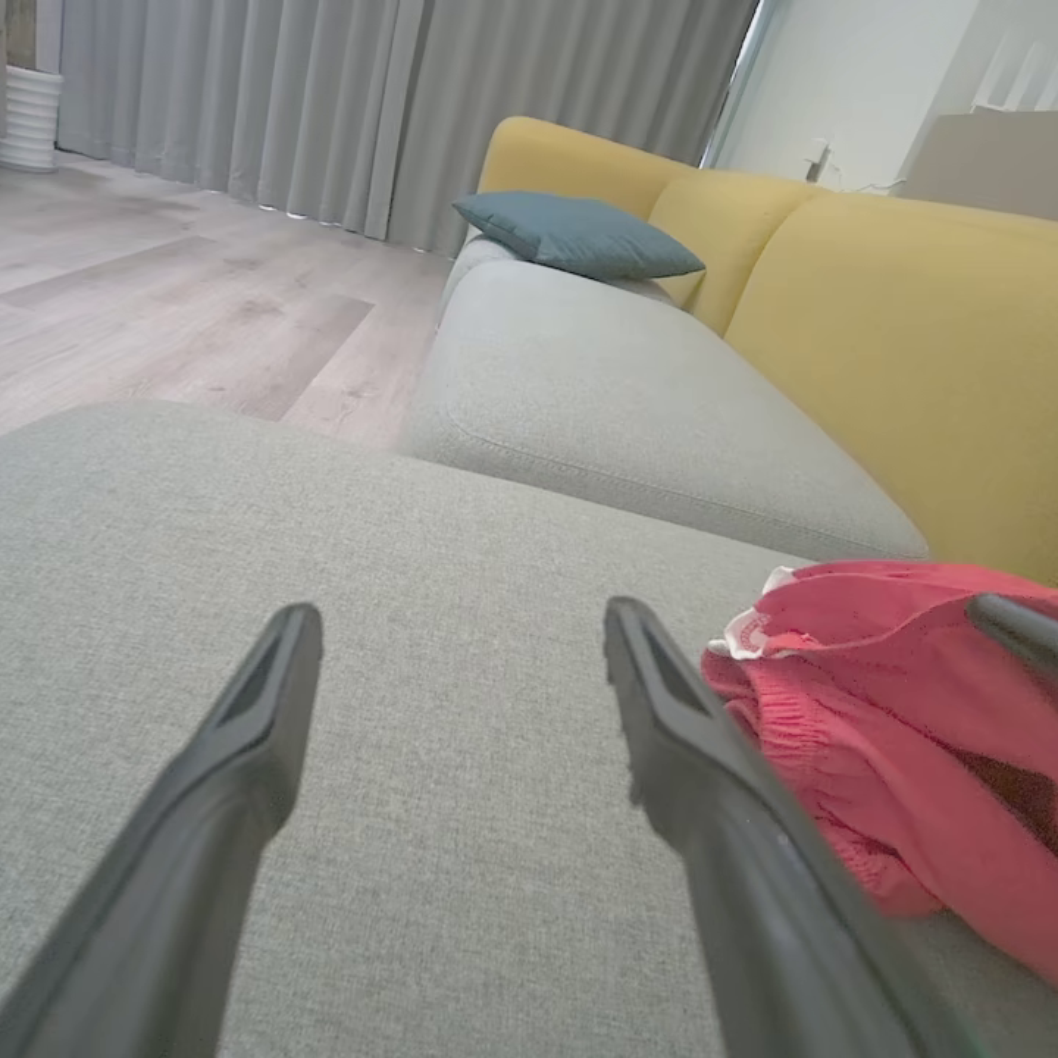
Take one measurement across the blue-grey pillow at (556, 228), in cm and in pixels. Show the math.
Real size ≈ 65.0 cm
Edge pixels: (456, 202), (703, 267)
Size in pixels = √((703 − 456)² + (267 − 202)²) = 255 px
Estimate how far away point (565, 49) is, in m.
3.208
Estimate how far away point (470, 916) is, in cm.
21.7
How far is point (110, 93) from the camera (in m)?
3.376
